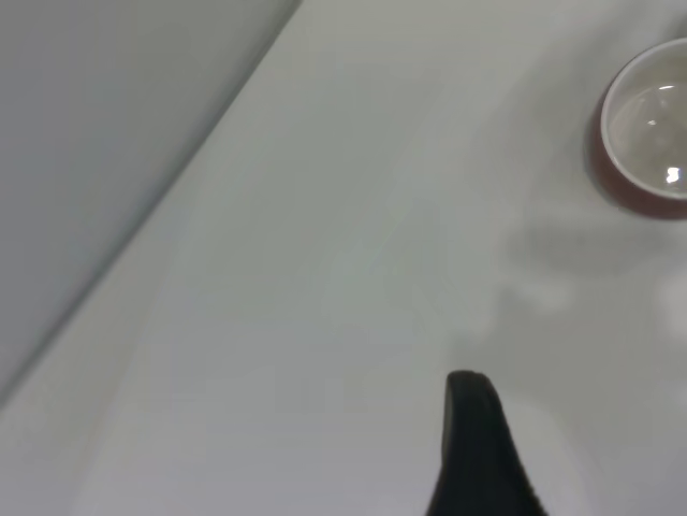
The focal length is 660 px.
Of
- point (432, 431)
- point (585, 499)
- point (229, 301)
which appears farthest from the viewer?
point (229, 301)

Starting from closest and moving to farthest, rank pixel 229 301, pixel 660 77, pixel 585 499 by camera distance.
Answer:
1. pixel 660 77
2. pixel 585 499
3. pixel 229 301

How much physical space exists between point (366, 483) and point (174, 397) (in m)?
0.17

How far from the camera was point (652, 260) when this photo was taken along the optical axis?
1.346 ft

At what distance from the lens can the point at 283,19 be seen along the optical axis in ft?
1.63

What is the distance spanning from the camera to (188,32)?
17.20 inches

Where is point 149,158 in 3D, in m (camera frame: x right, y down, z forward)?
(-0.151, -0.080, 0.495)

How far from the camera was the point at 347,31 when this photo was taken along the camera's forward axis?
0.48 metres

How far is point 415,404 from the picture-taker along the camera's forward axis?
46.6 cm

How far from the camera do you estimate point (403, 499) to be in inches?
18.55

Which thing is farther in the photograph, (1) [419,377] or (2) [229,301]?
(2) [229,301]

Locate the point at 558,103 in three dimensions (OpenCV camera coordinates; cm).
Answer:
(13.4, -10.5, 42.8)

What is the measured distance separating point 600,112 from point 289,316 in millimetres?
258

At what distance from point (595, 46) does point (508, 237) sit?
0.13 m

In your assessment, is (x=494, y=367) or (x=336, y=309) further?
(x=336, y=309)

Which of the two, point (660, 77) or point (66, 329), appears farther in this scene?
point (66, 329)

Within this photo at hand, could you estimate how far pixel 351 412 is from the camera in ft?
1.59

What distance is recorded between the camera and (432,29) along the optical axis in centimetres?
45.7

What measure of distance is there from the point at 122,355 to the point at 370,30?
32.8 cm

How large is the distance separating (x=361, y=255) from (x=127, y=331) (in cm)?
21.6

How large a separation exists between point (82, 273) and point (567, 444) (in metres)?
0.39

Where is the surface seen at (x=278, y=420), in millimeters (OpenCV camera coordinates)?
(-55, 119, 504)

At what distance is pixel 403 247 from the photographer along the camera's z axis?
0.47m
